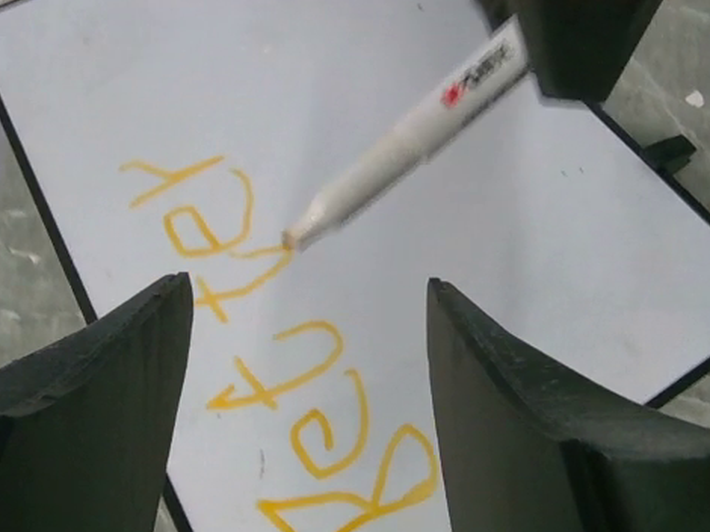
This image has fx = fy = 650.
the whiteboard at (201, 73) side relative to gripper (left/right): Left
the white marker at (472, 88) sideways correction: Right 3.1 cm
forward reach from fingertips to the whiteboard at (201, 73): 23.4 cm
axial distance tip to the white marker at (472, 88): 1.2 cm
